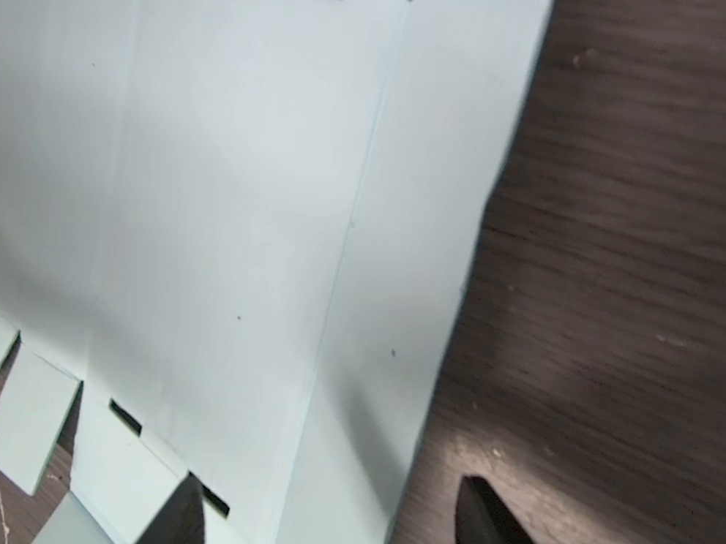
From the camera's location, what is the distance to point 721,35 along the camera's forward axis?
0.302ft

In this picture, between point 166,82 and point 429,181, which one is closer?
point 429,181

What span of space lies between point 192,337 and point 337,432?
54mm

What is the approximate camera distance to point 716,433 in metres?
0.104

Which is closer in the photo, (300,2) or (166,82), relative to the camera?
(300,2)

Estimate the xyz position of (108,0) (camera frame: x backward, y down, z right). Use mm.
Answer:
(-151, -85, -85)

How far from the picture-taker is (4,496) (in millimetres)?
230

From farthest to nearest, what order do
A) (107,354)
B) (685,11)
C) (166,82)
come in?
(107,354), (166,82), (685,11)

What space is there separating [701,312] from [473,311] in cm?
4.4

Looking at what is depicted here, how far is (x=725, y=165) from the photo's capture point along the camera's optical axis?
0.313 feet

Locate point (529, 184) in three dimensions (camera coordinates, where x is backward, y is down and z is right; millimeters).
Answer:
(-110, -18, 36)

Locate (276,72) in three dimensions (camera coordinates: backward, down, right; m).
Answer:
(-0.122, -0.049, -0.023)

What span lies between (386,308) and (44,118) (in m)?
0.150

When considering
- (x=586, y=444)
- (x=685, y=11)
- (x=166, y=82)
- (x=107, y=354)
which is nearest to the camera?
(x=685, y=11)

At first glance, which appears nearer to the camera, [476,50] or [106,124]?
[476,50]

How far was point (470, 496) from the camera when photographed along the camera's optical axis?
0.297 ft

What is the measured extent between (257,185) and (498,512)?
3.50 inches

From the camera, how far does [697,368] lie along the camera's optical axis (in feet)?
0.339

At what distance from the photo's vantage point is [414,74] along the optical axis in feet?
0.349

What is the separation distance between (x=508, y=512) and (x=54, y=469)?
0.200 metres

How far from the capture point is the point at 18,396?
0.206 m

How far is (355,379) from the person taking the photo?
0.413ft

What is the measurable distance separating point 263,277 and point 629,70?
0.316 ft
